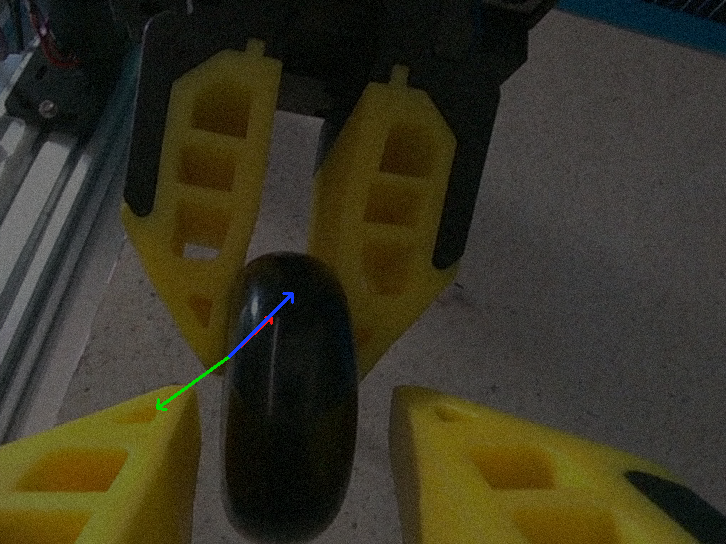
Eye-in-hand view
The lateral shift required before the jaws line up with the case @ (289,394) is 0.001 meters left.
